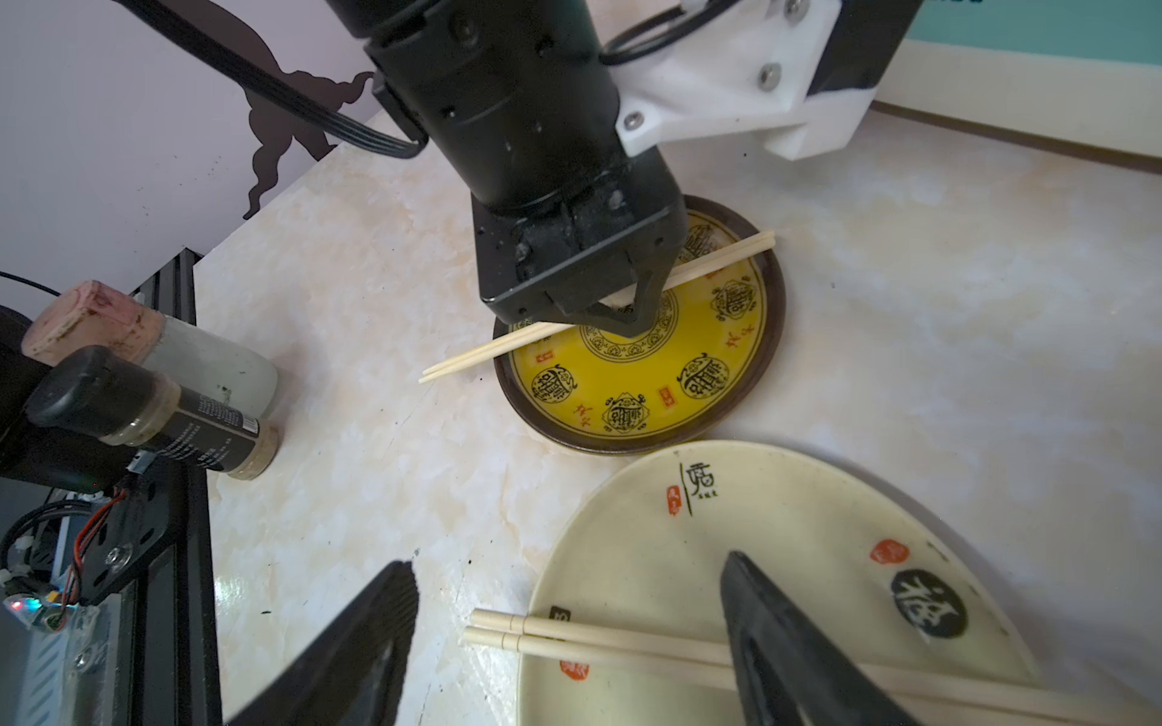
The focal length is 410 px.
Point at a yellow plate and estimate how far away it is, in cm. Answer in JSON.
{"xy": [610, 394], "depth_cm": 20.5}
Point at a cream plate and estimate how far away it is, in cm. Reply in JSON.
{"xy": [704, 500], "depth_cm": 16.5}
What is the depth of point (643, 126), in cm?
11.9
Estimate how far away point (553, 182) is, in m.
0.124
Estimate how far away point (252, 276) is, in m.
0.421
